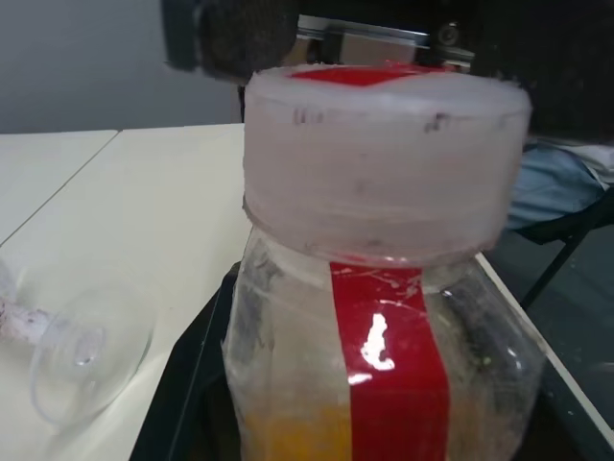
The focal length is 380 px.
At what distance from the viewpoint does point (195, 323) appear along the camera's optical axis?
7.0 centimetres

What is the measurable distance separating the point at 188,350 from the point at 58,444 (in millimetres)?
178

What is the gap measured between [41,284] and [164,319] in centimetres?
10.5

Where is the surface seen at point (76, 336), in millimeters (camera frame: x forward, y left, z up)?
(233, 144, -64)

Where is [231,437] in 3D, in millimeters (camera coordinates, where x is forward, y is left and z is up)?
(64, 13, -35)

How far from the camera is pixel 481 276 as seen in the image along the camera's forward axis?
68mm

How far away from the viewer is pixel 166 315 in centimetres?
25.1

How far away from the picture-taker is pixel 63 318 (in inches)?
9.62

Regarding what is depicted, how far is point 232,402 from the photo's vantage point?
0.203 feet

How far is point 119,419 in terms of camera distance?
0.195 metres

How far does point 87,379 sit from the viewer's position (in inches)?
8.32

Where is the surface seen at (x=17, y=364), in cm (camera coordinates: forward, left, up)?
(21.7, 16.8, -7.6)

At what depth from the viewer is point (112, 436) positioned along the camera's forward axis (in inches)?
7.37

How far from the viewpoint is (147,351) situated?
0.227 m
